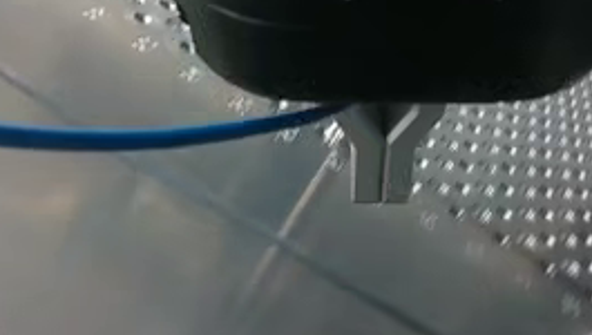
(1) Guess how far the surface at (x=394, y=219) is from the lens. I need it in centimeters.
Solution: The camera is 23.3 cm from the surface at (x=394, y=219).
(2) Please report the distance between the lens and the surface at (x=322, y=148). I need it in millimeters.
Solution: Close to 247 mm.
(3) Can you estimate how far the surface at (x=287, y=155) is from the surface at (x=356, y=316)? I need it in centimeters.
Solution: About 6.6 cm, straight-line.
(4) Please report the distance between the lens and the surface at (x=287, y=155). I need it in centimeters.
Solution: The camera is 23.3 cm from the surface at (x=287, y=155).
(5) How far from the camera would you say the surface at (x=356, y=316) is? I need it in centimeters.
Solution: Depth: 18.9 cm.
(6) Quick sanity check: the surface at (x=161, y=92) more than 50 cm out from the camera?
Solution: no
